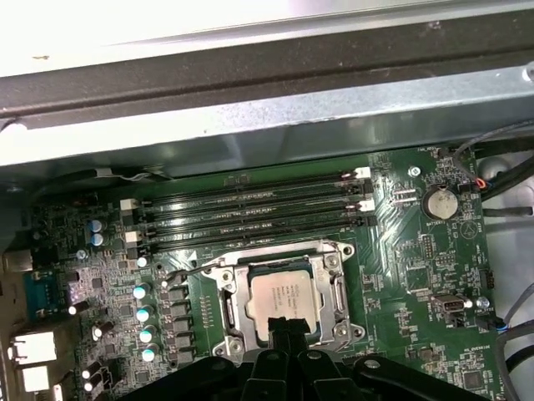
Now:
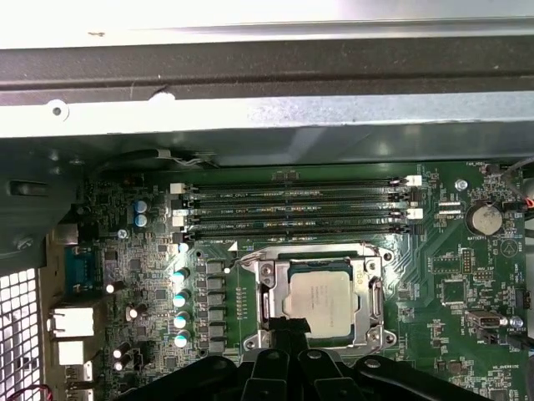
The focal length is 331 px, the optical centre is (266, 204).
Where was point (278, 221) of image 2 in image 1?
[234, 226]
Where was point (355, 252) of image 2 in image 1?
[314, 250]
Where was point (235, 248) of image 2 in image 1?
[194, 257]
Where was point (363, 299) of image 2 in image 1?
[326, 295]
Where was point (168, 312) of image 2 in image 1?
[134, 327]
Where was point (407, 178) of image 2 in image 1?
[356, 171]
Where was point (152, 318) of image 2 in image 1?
[119, 335]
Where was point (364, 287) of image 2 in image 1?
[325, 284]
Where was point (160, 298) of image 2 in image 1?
[125, 314]
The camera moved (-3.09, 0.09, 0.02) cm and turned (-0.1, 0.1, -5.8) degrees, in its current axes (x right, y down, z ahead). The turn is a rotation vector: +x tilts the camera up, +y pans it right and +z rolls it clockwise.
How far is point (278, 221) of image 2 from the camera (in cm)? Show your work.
Match in image 1: (234, 226)
Lens distortion: small
Without the rotation = (234, 226) rotated by (0.1, -0.1, 5.8) degrees = (231, 222)
Shift in x = 231 - 278 = -47 px
Pixels from centre = 231 - 266 = -35 px
Depth = (focal length * move right - pixels from centre * move ahead) / shift = (331 * (-3.09) - (-35) * 0.02) / (-47) = (-1022.79 - (-0.7)) / (-47) = -1022.09 / (-47) = 21.7 cm
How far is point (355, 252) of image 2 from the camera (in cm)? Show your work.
Match in image 1: (314, 250)
Lens distortion: small
Without the rotation = (314, 250) rotated by (0.1, -0.1, 5.8) degrees = (309, 254)
Shift in x = 309 - 355 = -46 px
Pixels from centre = 309 - 266 = 43 px
Depth = (focal length * move right - pixels from centre * move ahead) / shift = (331 * (-3.09) - 43 * 0.02) / (-46) = (-1022.79 - 0.86) / (-46) = -1023.65 / (-46) = 22.3 cm
